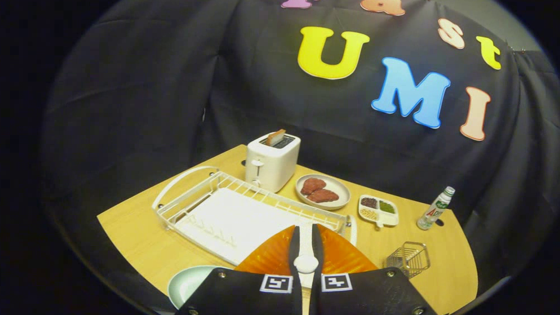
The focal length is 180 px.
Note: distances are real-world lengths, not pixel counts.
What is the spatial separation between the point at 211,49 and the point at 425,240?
4.542 ft

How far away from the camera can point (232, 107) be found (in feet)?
3.090

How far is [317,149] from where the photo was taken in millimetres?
839

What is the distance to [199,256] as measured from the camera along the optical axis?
0.308 metres

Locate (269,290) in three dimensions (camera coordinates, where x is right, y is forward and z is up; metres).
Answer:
(-0.008, 0.059, -0.066)

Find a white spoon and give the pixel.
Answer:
(306, 264)

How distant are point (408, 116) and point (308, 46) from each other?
0.593 meters

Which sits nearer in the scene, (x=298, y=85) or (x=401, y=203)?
(x=401, y=203)

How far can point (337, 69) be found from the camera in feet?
2.278

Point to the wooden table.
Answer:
(130, 238)

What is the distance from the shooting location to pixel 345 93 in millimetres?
717

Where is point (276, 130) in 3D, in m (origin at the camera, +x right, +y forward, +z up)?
(-0.021, 0.888, 0.150)

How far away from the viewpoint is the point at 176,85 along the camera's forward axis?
0.747m

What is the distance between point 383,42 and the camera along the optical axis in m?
0.570

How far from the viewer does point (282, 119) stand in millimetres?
859

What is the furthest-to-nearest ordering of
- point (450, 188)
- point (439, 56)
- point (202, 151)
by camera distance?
point (202, 151), point (439, 56), point (450, 188)

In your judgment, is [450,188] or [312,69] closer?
[450,188]

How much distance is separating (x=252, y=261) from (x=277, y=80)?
0.870 metres

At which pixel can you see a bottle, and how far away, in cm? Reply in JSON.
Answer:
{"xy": [436, 208], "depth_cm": 40.7}

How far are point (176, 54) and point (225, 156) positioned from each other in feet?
2.136
